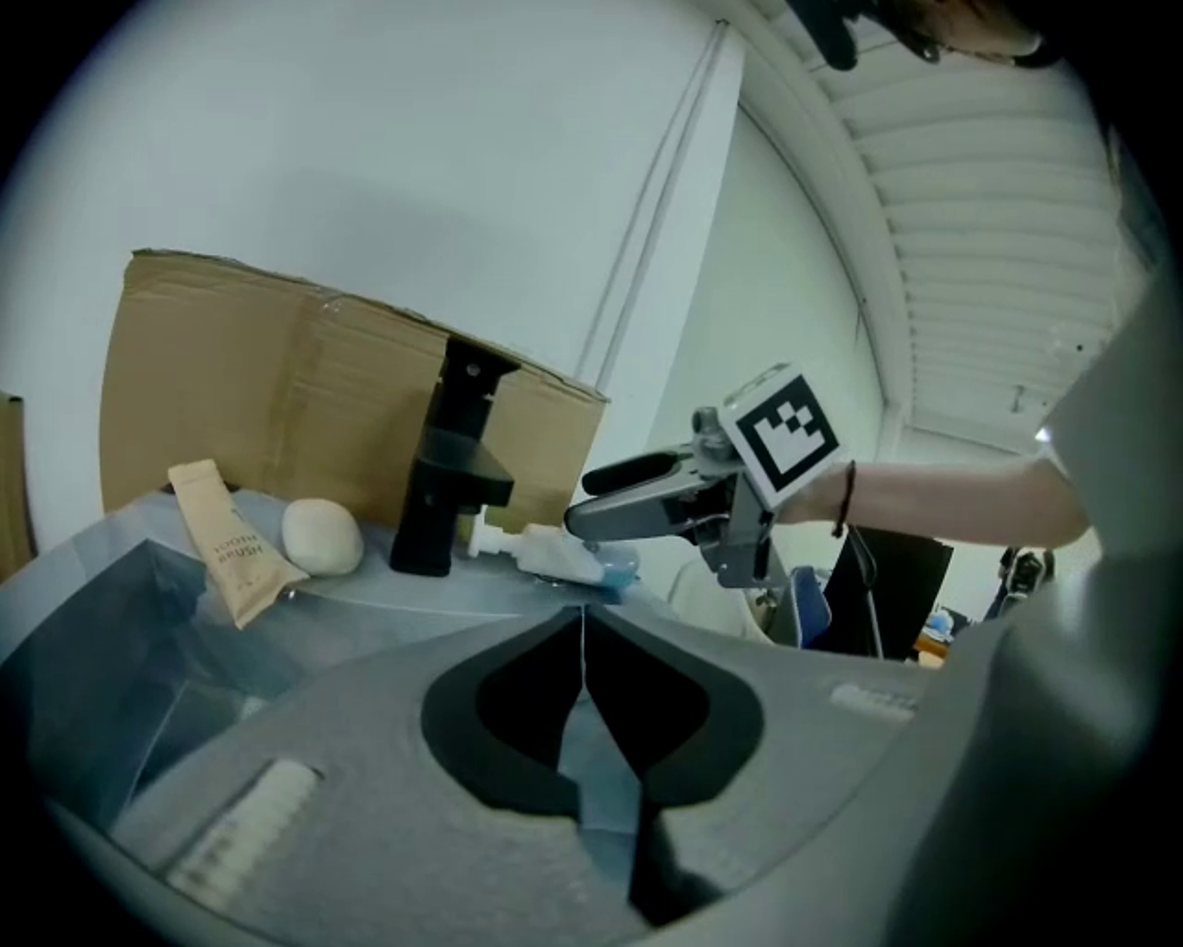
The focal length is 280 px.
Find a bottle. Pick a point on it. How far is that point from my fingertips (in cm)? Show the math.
Where the fingertips would meet: at (606, 599), depth: about 11.0 cm
Bottle: at (544, 550), depth: about 24.4 cm
Ahead = object depth - fingertip depth = 24.4 - 11.0 = 13.4 cm
Right of the fingertips: about -4.7 cm
Down from the fingertips: about 1.8 cm
Total distance = sqrt(ahead^2 + right^2 + down^2) = sqrt(13.4^2 + (-4.7)^2 + 1.8^2) = 14.3 cm
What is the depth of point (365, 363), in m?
0.199
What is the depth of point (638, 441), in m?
0.372
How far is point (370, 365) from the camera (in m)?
0.202
